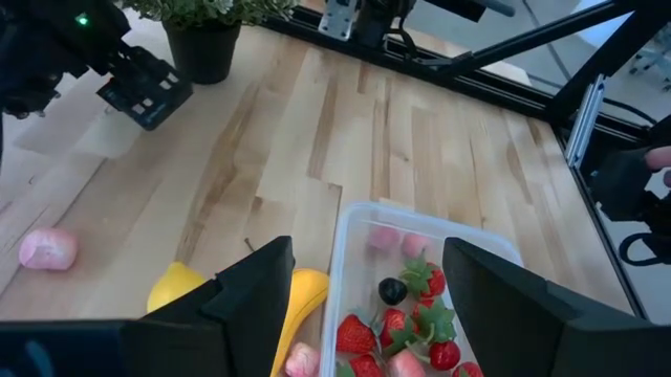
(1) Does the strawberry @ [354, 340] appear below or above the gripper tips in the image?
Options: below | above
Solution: below
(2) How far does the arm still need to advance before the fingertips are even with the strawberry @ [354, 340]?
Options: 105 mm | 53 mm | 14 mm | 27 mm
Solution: 105 mm
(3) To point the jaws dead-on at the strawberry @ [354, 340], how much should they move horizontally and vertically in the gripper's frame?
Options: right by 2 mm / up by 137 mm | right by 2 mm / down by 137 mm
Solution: right by 2 mm / down by 137 mm
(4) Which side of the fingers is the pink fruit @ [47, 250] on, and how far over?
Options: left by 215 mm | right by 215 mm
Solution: left by 215 mm
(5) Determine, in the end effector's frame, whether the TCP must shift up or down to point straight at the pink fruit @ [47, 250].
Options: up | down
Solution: down
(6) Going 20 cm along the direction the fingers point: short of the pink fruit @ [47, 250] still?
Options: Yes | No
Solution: No
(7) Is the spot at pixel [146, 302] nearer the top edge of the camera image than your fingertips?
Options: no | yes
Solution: no
